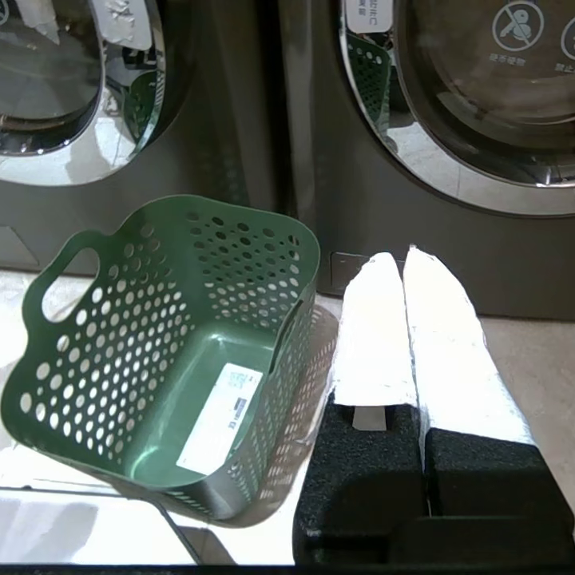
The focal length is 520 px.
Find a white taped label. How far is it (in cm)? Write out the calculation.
Position in the image: (212, 436)
Endpoints: (195, 471), (246, 368)
Apparent size = sqrt((246 - 195)^2 + (471 - 368)^2) = 115 px
Physical size ≈ 18.9 cm
Distance = focal length * physical size / apparent size = 520 * 18.9 / 115 = 85.5 cm
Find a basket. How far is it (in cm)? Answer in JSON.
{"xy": [191, 314], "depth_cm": 91.4}
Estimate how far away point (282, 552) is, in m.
0.761
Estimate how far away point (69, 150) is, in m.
0.714
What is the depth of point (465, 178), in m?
0.711
